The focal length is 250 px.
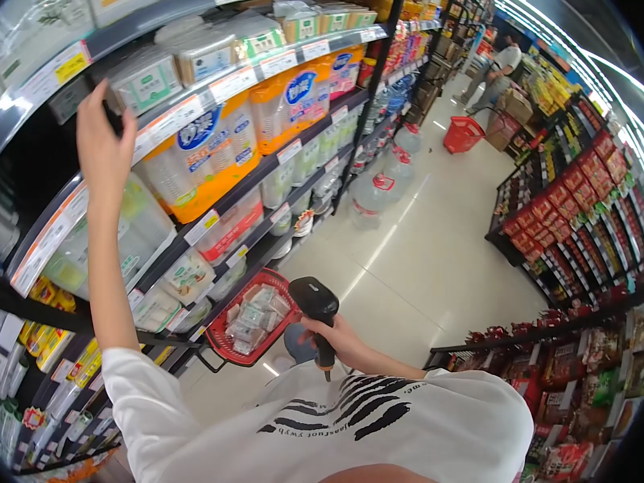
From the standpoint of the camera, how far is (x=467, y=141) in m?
2.19

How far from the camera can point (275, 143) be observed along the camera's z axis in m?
0.61

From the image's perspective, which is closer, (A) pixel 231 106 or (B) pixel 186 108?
(B) pixel 186 108

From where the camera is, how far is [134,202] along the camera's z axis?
35.7 centimetres

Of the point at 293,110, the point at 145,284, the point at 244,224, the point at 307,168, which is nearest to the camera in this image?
the point at 145,284

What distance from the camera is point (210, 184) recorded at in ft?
1.66

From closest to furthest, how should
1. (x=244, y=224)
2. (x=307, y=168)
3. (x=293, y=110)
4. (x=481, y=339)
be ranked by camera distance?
(x=293, y=110), (x=244, y=224), (x=307, y=168), (x=481, y=339)

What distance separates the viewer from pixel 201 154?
0.41 m

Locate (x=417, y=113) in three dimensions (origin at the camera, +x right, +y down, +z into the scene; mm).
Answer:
(840, -1093, 1814)

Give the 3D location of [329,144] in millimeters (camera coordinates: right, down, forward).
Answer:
(34, -399, 965)

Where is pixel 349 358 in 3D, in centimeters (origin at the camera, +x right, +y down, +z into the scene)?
(4.7, 19.3, 37.6)

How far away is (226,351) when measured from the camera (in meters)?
1.00

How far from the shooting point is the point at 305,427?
26.3 cm

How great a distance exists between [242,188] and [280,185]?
210mm

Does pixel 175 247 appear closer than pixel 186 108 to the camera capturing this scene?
No

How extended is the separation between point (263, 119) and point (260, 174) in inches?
6.08

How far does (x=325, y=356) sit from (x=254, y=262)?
0.79m

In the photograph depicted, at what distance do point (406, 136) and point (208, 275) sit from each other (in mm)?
1913

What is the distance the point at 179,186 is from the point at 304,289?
0.32 metres

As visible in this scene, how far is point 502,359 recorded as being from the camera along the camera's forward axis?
0.91m

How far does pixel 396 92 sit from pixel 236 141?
1.24 meters

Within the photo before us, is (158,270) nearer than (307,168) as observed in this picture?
Yes

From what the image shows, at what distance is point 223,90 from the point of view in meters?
0.33
